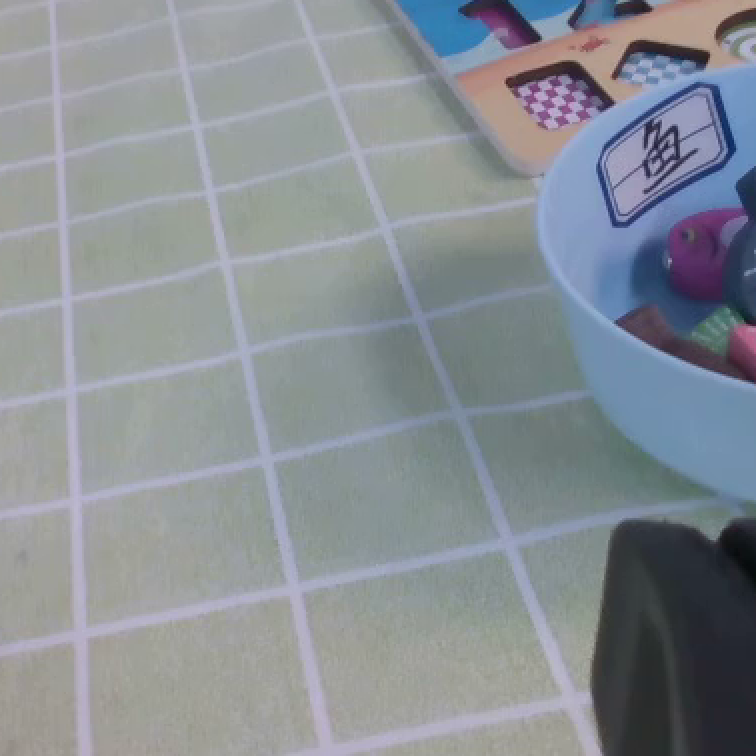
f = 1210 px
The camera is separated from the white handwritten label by 31.6 cm.
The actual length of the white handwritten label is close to 3.7 cm.
